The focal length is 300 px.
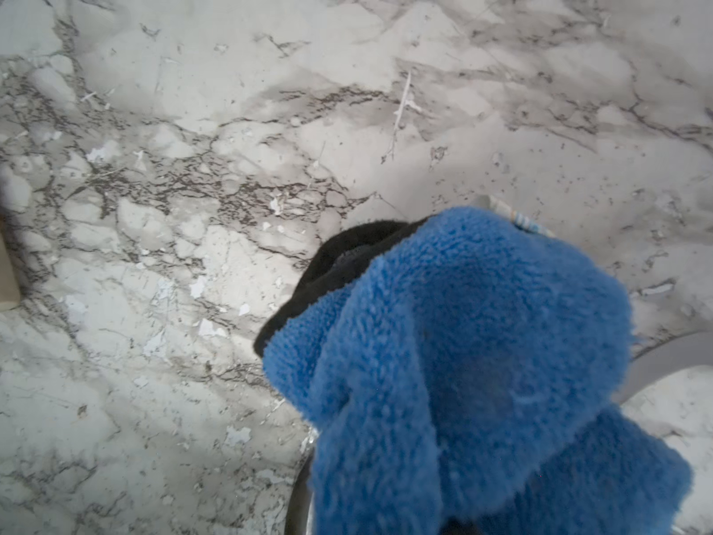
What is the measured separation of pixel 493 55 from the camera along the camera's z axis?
15.4cm

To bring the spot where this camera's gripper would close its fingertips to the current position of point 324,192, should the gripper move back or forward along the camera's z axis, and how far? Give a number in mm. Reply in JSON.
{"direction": "forward", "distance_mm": 77}

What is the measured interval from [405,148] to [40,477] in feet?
0.95

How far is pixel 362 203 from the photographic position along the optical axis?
168 millimetres

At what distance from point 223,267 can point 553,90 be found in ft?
0.67

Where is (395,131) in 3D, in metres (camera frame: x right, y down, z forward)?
(0.022, -0.070, 0.164)

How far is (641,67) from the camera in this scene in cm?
14.0

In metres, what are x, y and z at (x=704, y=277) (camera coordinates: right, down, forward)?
(0.177, 0.005, 0.134)

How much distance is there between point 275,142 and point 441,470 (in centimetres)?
17.2

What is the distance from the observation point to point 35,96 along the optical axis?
208 millimetres

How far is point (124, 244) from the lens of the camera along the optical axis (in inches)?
7.71

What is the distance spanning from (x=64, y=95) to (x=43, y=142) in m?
0.03

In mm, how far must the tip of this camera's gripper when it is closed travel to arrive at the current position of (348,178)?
123

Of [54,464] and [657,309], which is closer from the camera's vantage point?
[657,309]

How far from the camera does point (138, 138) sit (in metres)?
0.19

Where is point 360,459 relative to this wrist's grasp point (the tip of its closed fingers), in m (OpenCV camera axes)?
(-0.010, -0.018, -0.042)

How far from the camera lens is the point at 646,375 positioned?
139 mm

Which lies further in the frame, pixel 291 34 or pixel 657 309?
pixel 291 34

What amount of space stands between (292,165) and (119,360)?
0.500 ft

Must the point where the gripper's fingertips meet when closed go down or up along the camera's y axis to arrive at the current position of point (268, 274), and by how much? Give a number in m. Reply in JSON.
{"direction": "up", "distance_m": 0.046}

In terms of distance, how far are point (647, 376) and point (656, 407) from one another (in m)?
0.01

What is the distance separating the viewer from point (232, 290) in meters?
0.18

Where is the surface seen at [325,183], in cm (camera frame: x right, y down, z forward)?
(-1.7, -4.5, 17.2)

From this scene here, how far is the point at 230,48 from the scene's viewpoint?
0.18m

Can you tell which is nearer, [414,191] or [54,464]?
[414,191]
